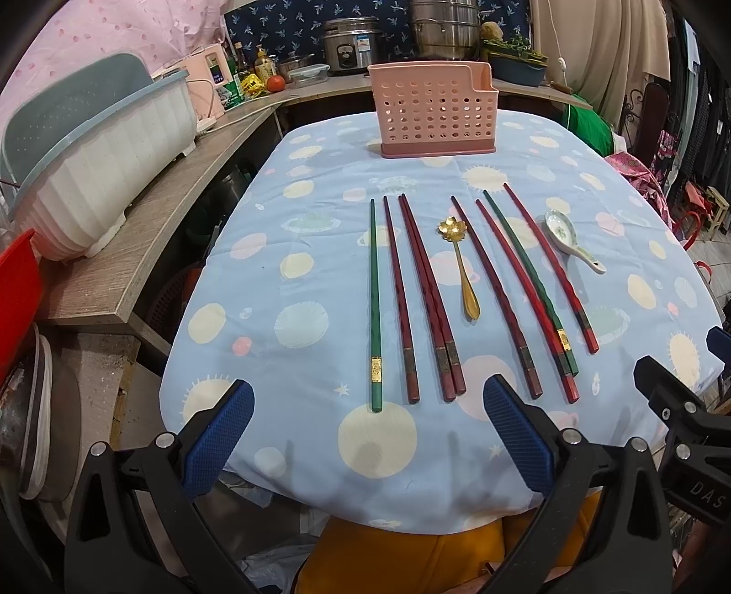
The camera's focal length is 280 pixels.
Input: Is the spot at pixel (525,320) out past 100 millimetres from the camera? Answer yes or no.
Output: Yes.
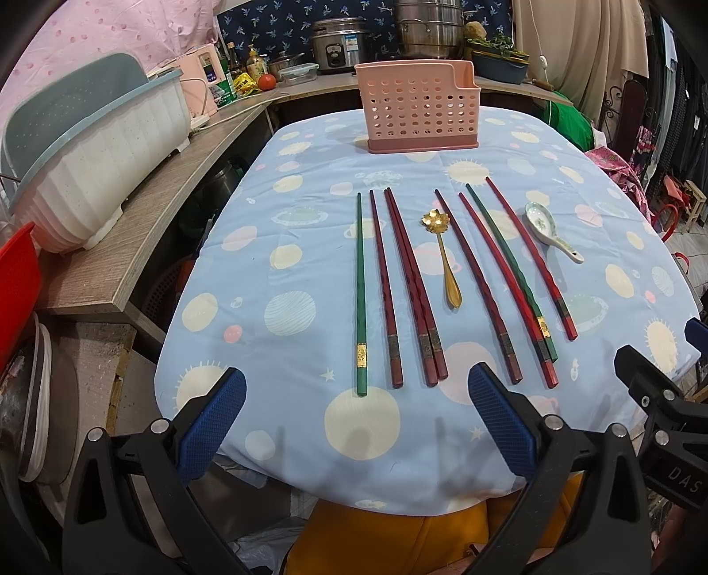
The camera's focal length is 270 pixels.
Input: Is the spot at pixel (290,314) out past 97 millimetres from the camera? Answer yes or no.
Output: Yes.
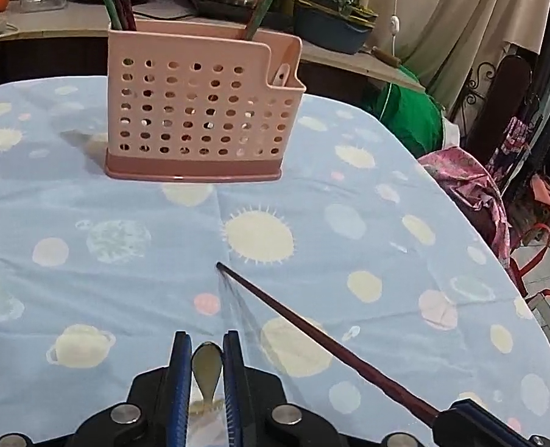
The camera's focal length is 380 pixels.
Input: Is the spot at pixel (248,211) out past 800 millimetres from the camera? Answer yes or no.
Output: No.
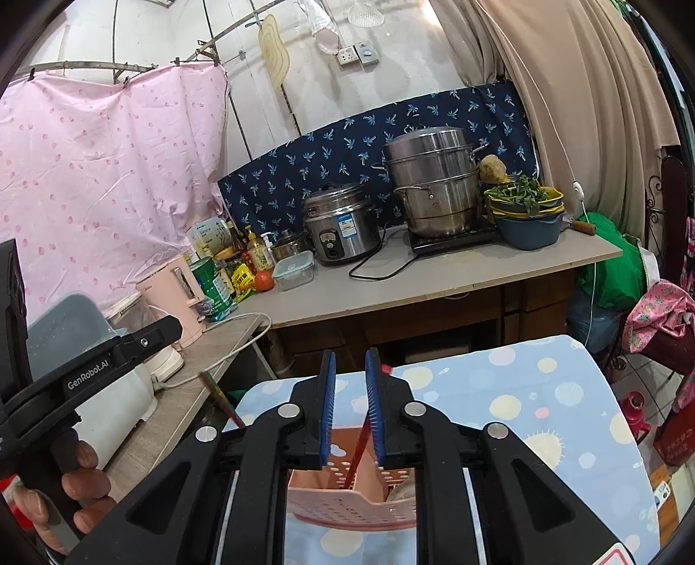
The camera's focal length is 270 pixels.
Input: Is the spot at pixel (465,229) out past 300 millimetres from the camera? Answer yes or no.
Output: Yes.
